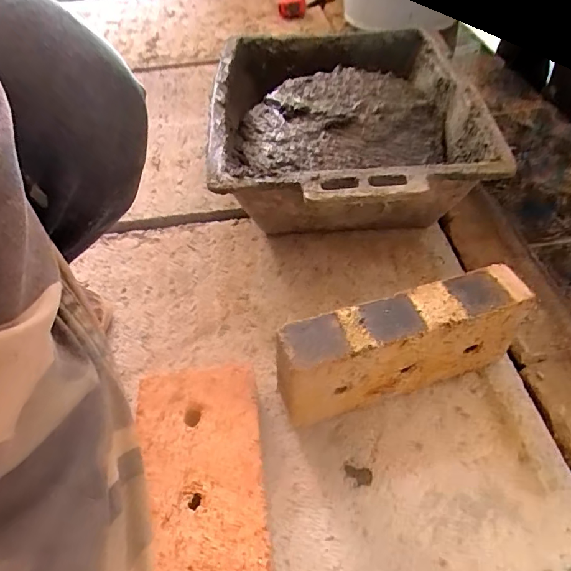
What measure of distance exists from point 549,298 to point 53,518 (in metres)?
0.538

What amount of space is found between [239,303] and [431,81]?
0.489 metres

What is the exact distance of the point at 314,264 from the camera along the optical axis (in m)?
0.604

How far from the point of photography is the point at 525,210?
0.622m

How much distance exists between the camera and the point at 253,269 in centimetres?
59.6

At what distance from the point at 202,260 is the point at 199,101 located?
429 mm

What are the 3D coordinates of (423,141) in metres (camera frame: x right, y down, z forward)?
(0.190, -0.198, 0.627)

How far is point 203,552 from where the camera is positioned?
34.0 cm

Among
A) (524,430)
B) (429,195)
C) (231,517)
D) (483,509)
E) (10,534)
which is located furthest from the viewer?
(429,195)

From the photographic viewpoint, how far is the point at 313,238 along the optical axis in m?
0.644

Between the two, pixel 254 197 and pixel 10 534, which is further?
pixel 254 197

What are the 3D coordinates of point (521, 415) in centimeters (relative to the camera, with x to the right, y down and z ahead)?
(23.7, 13.0, 45.9)

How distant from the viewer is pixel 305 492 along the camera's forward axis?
0.415 metres

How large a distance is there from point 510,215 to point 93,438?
59.7 cm

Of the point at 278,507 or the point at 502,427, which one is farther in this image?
the point at 502,427

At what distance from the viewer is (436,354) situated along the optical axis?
1.408 ft

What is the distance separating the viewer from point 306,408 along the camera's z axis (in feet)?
1.381

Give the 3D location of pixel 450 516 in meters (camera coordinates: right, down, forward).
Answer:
(0.144, 0.201, 0.398)

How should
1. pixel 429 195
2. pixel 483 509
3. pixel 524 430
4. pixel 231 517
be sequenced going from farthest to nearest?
pixel 429 195
pixel 524 430
pixel 483 509
pixel 231 517

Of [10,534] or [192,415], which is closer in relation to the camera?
[10,534]

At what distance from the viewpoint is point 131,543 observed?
0.227 metres

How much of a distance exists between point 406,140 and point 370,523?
0.469 metres

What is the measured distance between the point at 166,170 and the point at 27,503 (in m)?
0.632
